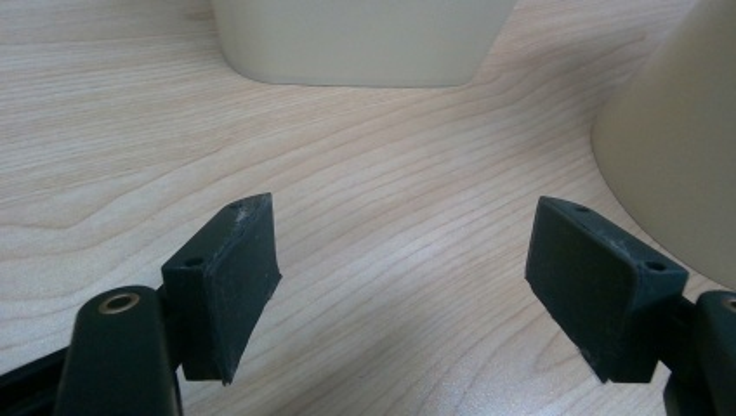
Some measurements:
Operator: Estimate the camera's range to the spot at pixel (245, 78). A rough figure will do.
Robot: 7 inches.
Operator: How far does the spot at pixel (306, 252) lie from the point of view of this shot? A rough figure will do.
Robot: 5 inches.
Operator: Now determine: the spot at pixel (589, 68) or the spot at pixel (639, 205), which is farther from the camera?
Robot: The spot at pixel (589, 68).
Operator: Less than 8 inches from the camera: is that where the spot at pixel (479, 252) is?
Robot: Yep.
